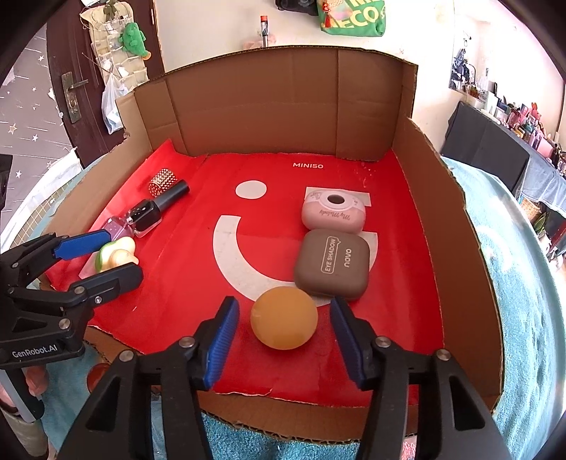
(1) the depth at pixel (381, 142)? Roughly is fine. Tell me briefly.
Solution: About 21 centimeters from the camera.
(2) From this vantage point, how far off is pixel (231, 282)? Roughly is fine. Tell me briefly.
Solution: 15 centimeters.
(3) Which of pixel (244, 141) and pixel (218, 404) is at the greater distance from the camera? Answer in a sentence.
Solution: Pixel (244, 141) is further.
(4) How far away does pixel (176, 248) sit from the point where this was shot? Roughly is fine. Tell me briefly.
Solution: About 17 centimeters.
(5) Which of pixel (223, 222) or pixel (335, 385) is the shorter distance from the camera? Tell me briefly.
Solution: Going with pixel (335, 385).
